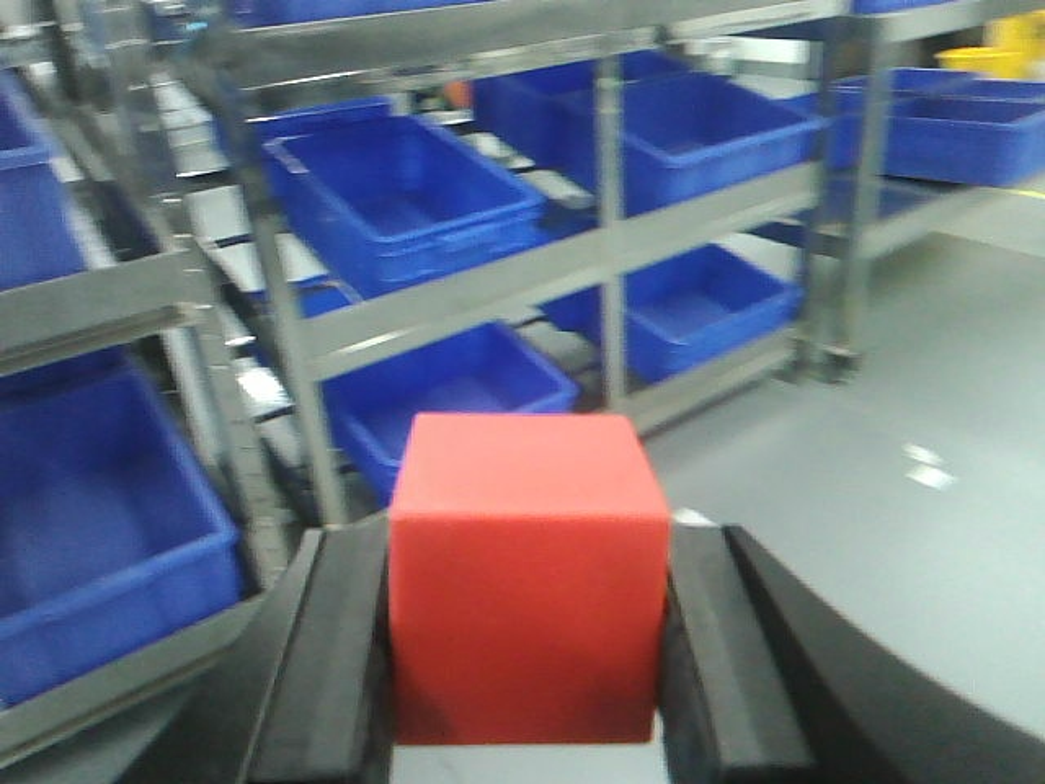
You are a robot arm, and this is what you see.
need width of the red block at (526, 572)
About 3.2 centimeters, judging by the image.
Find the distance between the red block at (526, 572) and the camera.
The camera is 9.3 centimeters from the red block at (526, 572).
